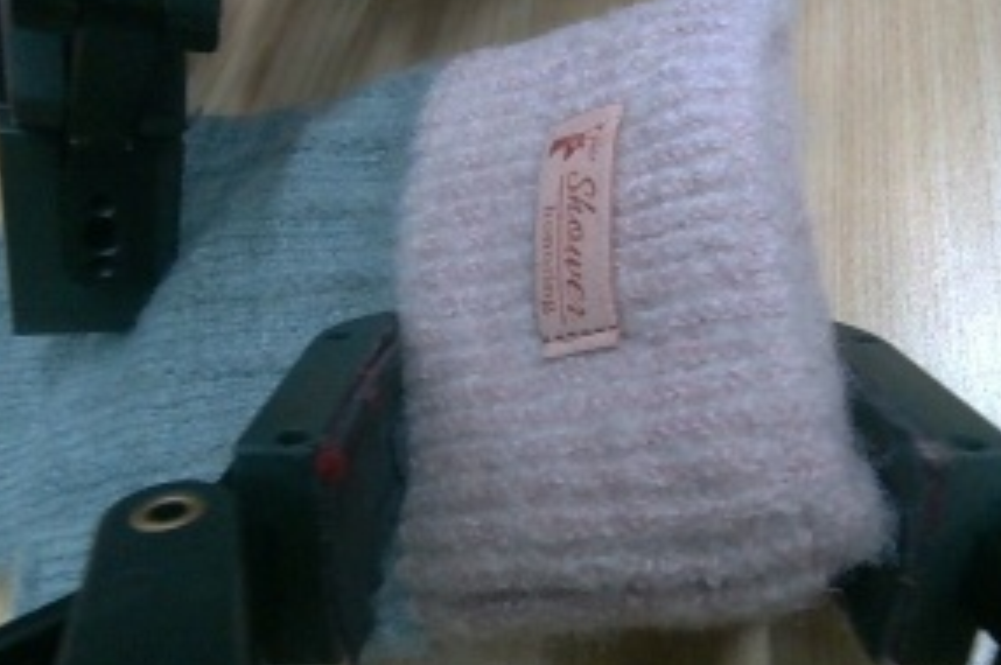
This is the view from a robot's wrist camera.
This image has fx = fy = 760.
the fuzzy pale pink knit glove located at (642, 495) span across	4.8 centimetres
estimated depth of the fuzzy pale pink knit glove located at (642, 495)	7.5 centimetres
